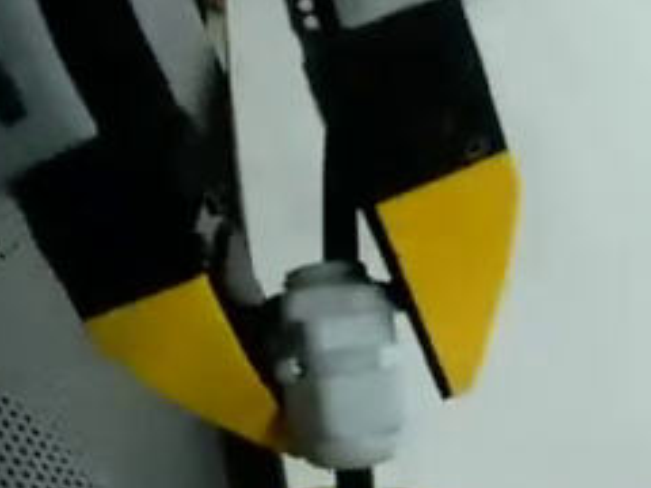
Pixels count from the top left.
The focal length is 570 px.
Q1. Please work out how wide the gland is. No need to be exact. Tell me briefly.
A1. Around 17 millimetres, I'd say.

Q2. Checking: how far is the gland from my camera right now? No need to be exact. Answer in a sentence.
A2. I'd estimate 75 millimetres.

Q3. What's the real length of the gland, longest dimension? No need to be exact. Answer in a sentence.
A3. That's around 29 millimetres.

